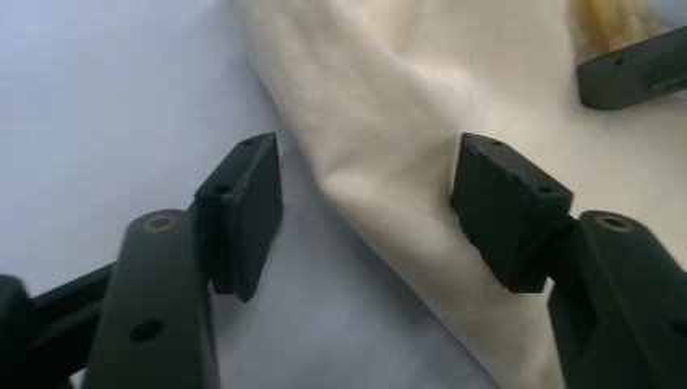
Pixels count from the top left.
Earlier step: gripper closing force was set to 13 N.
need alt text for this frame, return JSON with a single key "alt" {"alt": "Dark gripper jaws on either side of the edge of a cream cloth on a pale surface"}
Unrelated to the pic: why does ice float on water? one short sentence Ice is less dense than liquid water.
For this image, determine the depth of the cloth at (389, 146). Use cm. 9.7
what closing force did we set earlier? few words 13 N
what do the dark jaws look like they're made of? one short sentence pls They look like they're made of hard black plastic.
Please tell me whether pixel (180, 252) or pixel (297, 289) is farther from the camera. pixel (297, 289)
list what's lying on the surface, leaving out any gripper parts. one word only cloth
